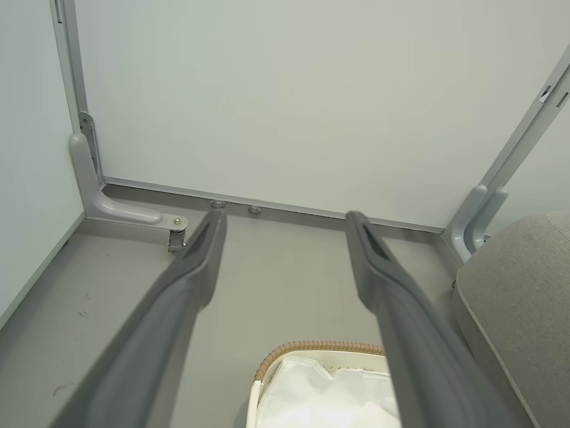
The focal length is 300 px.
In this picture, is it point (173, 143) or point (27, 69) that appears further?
point (173, 143)

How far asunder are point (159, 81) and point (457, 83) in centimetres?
64.0

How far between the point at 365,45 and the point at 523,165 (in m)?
0.54

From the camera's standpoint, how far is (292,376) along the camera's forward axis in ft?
1.38

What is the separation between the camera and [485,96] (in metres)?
0.66

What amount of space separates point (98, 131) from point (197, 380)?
58.6 cm

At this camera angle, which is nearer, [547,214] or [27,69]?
[27,69]

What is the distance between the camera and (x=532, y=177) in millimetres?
795

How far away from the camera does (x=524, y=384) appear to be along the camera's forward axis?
458 mm

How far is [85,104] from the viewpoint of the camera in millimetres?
632

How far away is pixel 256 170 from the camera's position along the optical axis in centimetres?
74.8

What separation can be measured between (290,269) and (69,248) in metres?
0.52

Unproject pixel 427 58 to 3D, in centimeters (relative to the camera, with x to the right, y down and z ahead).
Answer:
(29.6, -32.3, 61.4)

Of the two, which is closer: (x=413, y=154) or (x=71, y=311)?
(x=71, y=311)

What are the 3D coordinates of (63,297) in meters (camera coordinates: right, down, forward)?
(-0.438, 0.165, 0.554)

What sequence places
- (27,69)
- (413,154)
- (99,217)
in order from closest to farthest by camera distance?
1. (27,69)
2. (99,217)
3. (413,154)

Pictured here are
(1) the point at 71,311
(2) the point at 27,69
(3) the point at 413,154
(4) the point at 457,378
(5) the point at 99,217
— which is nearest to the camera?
(4) the point at 457,378

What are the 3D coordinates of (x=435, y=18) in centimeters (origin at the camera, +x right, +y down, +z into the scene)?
(29.3, -38.0, 57.2)

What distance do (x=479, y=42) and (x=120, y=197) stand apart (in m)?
0.93

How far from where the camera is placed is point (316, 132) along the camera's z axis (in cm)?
69.6

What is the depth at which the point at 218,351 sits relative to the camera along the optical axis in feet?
1.77

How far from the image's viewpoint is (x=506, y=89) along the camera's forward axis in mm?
656

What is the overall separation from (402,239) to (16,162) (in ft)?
3.10
